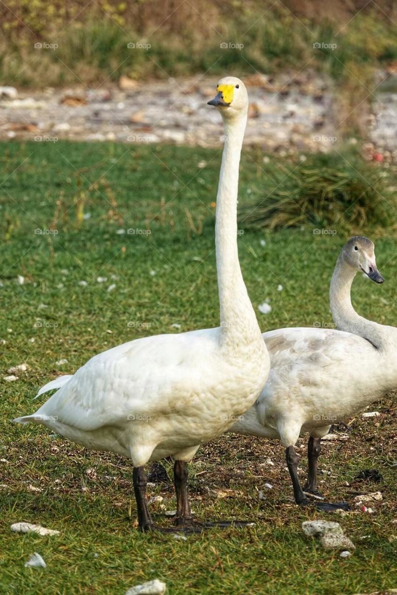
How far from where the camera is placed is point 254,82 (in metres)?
36.7

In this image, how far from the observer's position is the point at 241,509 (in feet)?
29.9

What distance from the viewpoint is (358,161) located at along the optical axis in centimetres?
2173

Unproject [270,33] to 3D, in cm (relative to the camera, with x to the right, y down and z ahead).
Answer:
(161, -587, 3925)

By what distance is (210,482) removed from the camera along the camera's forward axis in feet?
32.3

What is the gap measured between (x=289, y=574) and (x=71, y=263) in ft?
34.8

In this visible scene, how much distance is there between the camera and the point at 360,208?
2017 centimetres

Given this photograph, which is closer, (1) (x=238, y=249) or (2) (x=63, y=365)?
(2) (x=63, y=365)

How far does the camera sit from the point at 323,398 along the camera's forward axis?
935 cm

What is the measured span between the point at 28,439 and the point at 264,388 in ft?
5.93

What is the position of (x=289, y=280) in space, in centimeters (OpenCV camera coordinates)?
(90, -16, 1728)

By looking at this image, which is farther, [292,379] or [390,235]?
[390,235]

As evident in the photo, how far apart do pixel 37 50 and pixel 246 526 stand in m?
28.9

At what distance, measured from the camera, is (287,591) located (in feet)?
24.0

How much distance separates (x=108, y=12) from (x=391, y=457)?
31246 mm

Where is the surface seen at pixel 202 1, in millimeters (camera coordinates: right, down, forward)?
(90, -7191, 42844)

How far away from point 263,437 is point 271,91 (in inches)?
1027

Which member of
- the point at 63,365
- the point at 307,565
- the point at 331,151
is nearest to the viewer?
the point at 307,565

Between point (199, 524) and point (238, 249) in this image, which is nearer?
point (199, 524)

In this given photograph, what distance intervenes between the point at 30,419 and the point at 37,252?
972cm

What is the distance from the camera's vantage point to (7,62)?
35.5 m

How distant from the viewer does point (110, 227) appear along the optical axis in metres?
20.6

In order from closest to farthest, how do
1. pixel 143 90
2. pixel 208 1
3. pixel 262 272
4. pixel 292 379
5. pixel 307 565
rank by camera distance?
1. pixel 307 565
2. pixel 292 379
3. pixel 262 272
4. pixel 143 90
5. pixel 208 1
